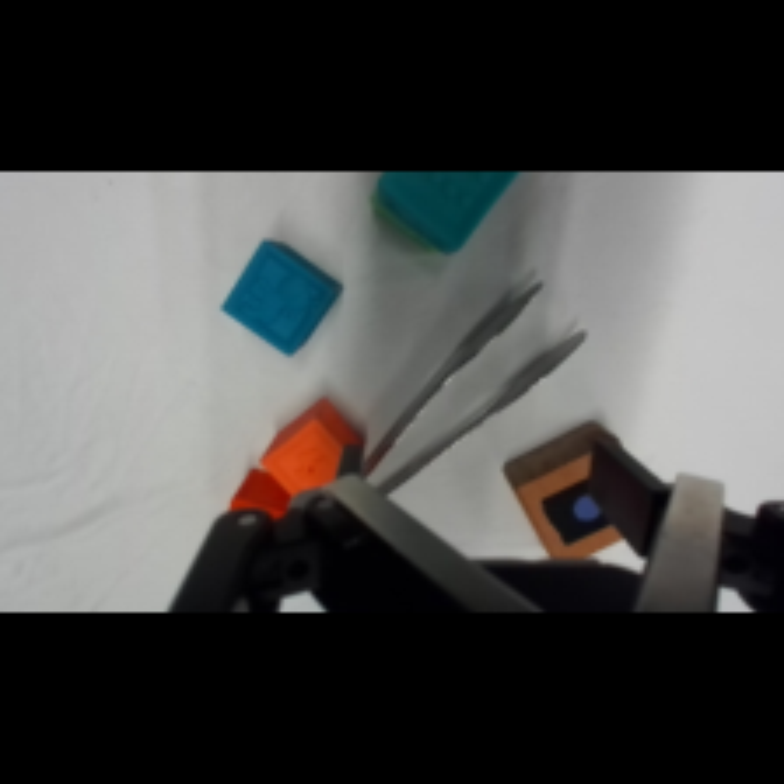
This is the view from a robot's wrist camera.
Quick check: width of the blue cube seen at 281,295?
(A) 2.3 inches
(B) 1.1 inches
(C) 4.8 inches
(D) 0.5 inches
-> (A) 2.3 inches
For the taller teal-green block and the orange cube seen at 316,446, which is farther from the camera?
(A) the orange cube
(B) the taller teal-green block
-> (A) the orange cube
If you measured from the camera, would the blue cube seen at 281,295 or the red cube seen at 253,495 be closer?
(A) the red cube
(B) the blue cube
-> (B) the blue cube
